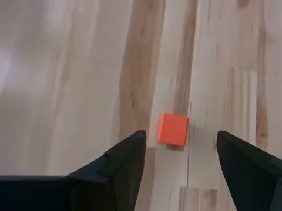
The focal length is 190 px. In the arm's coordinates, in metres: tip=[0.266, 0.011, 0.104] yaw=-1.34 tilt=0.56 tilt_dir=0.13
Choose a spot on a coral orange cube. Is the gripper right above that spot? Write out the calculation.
Coral orange cube: at (172, 128)
Going straight down, the gripper lands at: (172, 143)
Error right in the image ≈ 0.001 m
Error up in the image ≈ 0.015 m
Image right, in the arm's axes = (cos(yaw), sin(yaw)) = (cos(-1.34), sin(-1.34)) = (0.229, -0.973)
Image up, in the arm's axes = (-sin(yaw), cos(yaw)) = (0.973, 0.229)
Move = error right * image right + error up * image up = 0.001 * (0.229, -0.973) + 0.015 * (0.973, 0.229) = (0.015, 0.002) m
Target = tip + move = (0.266, 0.011) + (0.015, 0.002) = (0.281, 0.013) m
Length of the move = sqrt(0.015^2 + 0.002^2) = 0.015 m
Lined up (within 0.02 m)? 0.015 < 0.02, so yes
